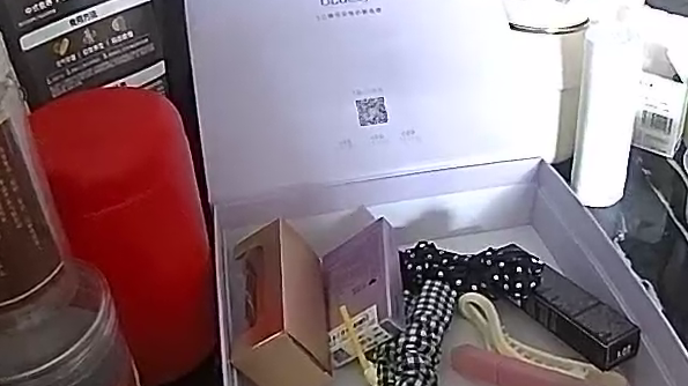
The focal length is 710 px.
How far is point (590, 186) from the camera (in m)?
0.494
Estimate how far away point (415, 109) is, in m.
0.449
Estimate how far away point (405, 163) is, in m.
0.444
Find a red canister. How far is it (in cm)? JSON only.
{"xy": [112, 148], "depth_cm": 32.4}
